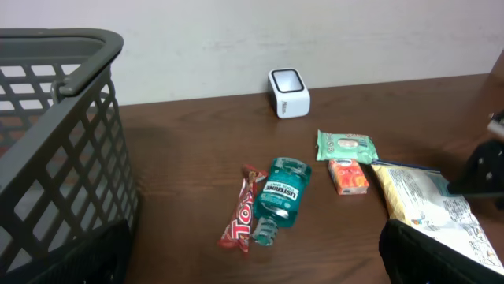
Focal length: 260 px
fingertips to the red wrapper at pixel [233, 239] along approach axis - 20.5 centimetres
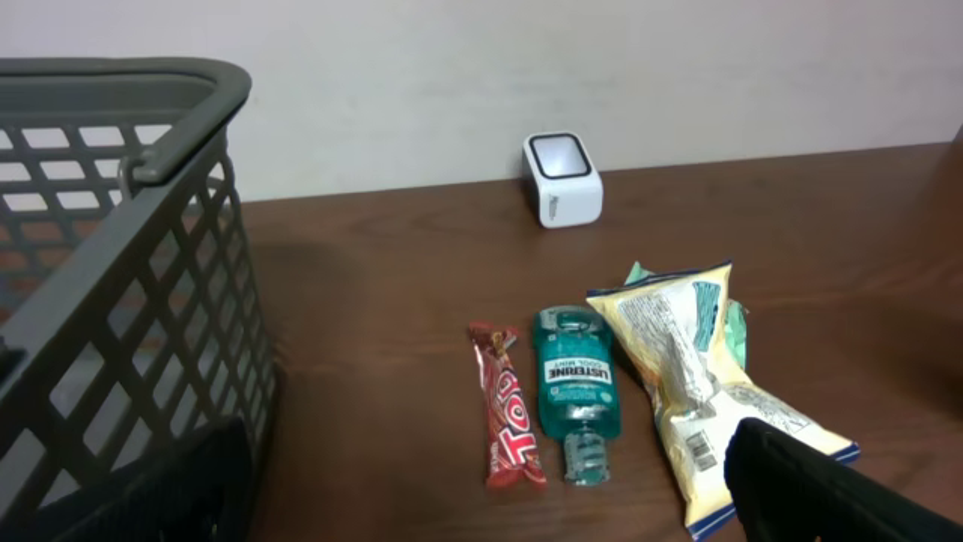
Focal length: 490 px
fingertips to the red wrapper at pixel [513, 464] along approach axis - 19.8 centimetres
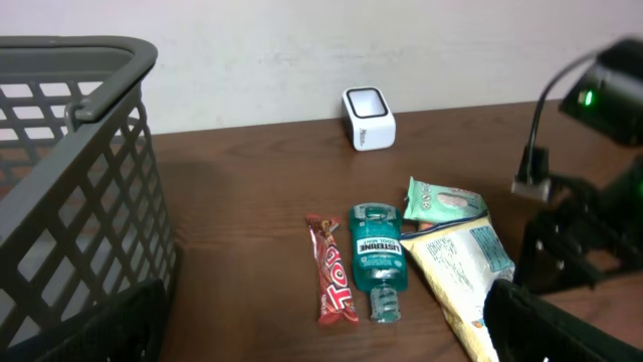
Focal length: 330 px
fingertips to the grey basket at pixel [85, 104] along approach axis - 13.5 centimetres
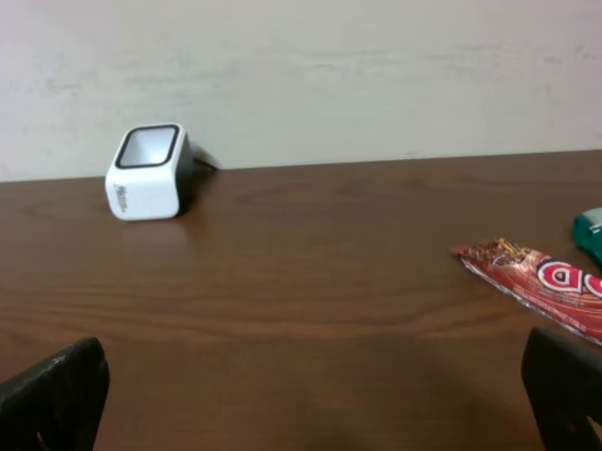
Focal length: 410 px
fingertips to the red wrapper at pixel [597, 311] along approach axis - 16.2 centimetres
